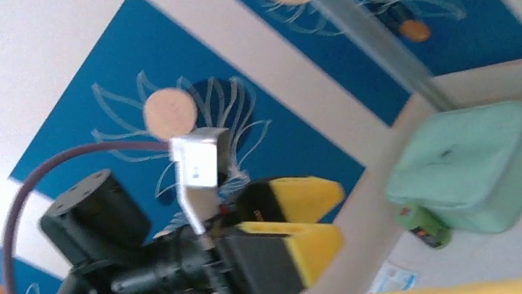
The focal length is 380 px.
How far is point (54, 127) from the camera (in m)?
0.69
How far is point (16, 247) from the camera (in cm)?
69.8
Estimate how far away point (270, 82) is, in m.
0.78
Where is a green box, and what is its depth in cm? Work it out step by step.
Position in the image: (469, 167)
Endpoints: (443, 221), (503, 101)
Span in the image = √((503 - 443)² + (221 - 101)²) = 134 px
Real span ≈ 24.5 cm
Distance = focal length × real span / span in the image = 380 × 24.5 / 134 = 69.5 cm
